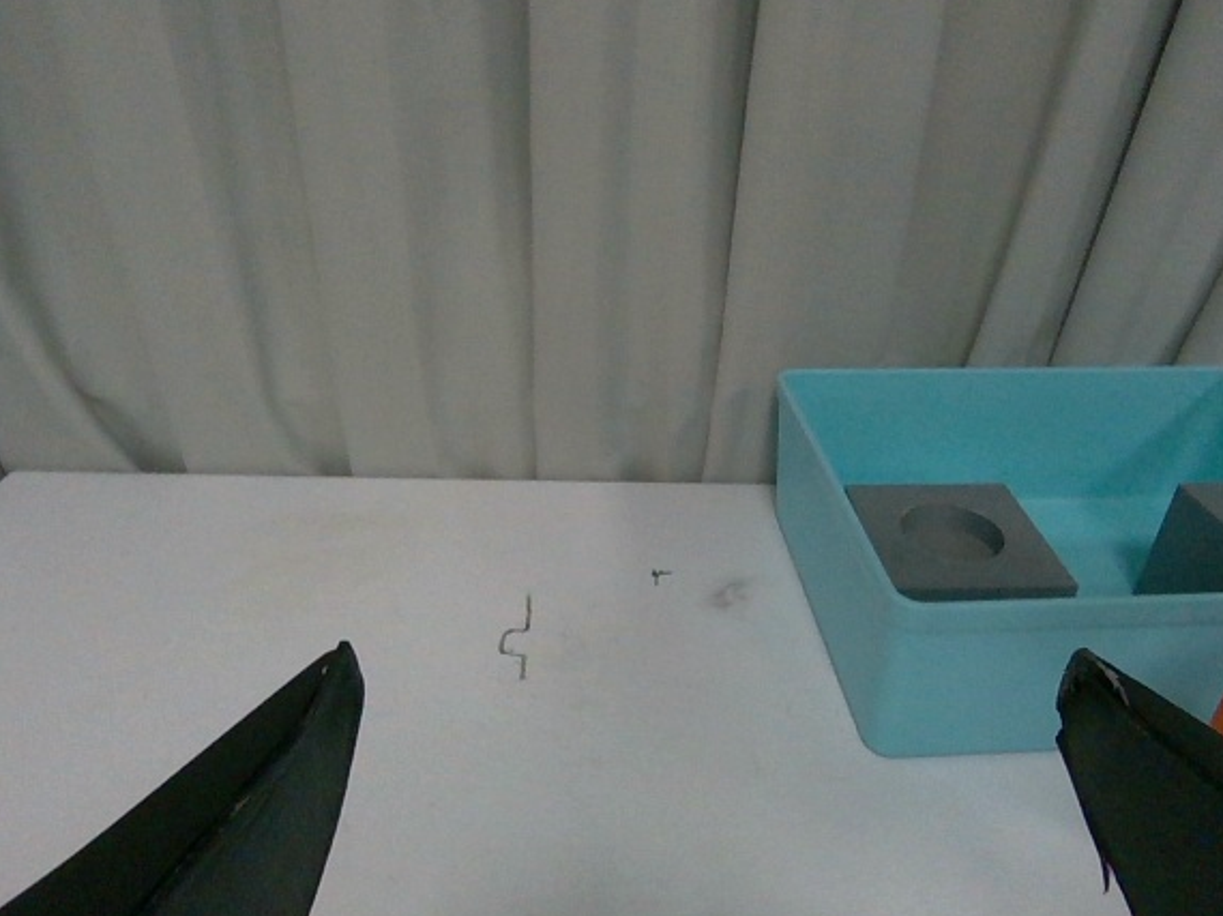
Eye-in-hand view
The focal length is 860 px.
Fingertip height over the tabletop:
0.263 m
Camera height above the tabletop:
0.336 m
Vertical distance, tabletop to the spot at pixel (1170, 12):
0.304 m
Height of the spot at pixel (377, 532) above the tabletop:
0.000 m
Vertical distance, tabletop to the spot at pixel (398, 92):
0.265 m
